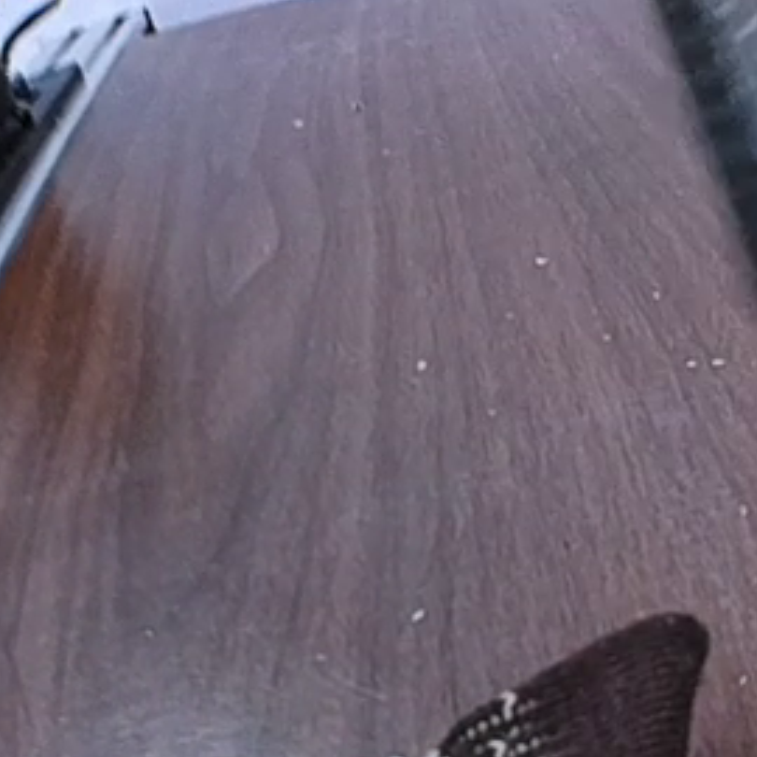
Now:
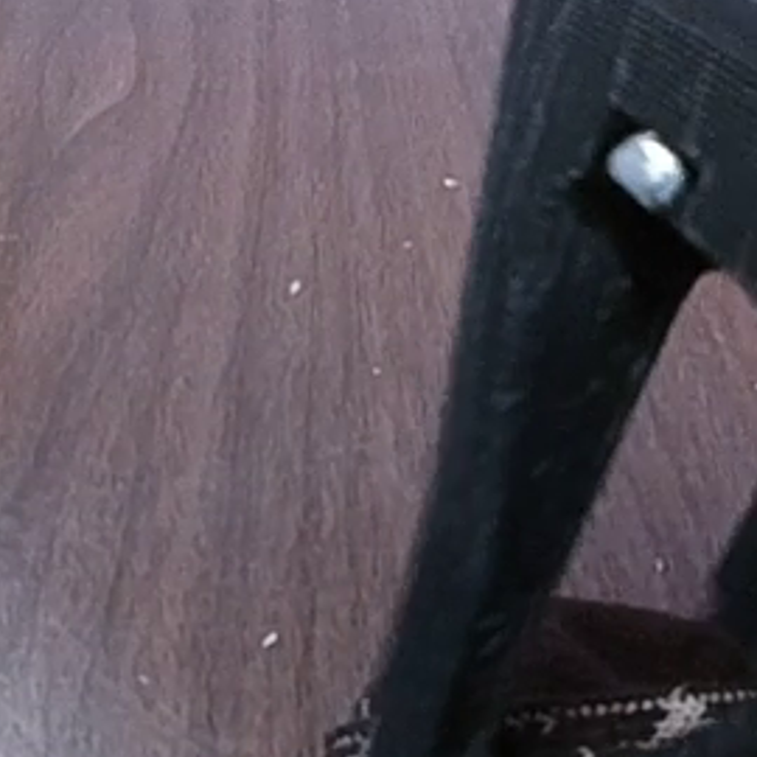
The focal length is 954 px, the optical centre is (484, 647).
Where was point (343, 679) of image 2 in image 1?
[477, 635]
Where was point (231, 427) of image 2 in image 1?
[379, 473]
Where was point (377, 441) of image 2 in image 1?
[495, 462]
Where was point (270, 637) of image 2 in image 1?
[418, 614]
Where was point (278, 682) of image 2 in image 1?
[426, 644]
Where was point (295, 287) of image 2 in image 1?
[422, 365]
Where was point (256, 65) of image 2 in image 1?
[373, 208]
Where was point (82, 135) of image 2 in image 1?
[243, 291]
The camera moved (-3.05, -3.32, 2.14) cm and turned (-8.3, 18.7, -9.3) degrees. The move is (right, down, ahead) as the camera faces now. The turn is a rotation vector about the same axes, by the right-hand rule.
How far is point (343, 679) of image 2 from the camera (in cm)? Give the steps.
In image 1: (477, 635)
Lens distortion: small
Without the rotation = (477, 635) rotated by (8.3, -18.7, 9.3) degrees = (166, 462)
Parallax in y = 462 - 679 = -217 px
Pixels from centre = 462 - 647 = -185 px
Depth = (focal length × move down - pixels from centre × move ahead) / parallax = (954 × (-3.32) - (-185) × 2.14) / (-217) = (-3167.28 - (-395.9)) / (-217) = -2771.38 / (-217) = 12.8 cm
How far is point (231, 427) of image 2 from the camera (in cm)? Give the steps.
In image 1: (379, 473)
Lens distortion: too large to triangulate
Depth by eye ≈ 14.1 cm
